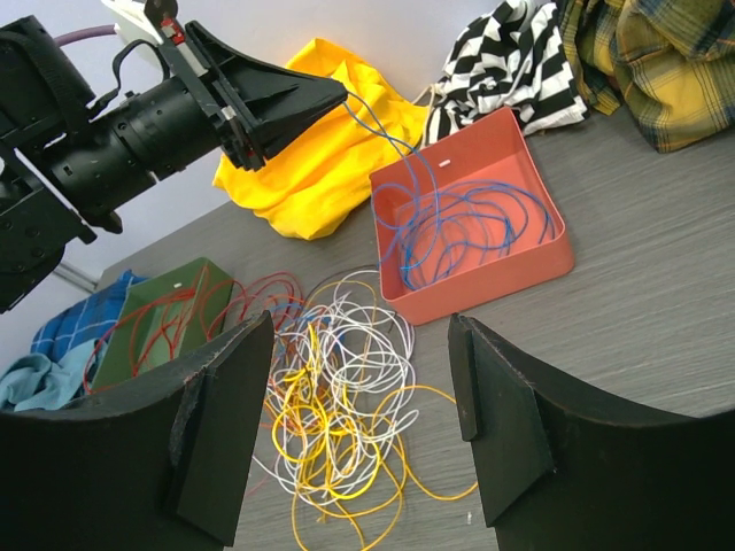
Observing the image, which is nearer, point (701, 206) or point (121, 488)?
point (121, 488)

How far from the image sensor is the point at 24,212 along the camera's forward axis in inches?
10.58

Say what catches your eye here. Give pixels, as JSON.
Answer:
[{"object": "blue cable", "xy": [459, 230]}]

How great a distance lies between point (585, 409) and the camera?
0.073 meters

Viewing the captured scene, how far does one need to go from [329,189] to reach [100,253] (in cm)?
63.0

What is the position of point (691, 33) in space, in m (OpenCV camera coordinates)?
(0.264, -0.197, 0.364)

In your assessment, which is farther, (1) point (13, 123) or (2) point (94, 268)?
(2) point (94, 268)

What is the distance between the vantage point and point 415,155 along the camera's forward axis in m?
0.540

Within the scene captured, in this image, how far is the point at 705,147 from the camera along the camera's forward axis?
42.6 centimetres

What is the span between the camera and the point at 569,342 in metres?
0.393

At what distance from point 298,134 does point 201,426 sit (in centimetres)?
29.9

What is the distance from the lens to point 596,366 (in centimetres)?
37.1

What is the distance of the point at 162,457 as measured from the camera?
2.89 inches

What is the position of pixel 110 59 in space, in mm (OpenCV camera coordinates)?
(-378, -316, 651)

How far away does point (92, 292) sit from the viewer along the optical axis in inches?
39.98

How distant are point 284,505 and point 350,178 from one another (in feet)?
1.334

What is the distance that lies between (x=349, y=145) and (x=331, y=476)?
0.427 m

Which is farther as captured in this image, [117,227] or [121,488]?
[117,227]
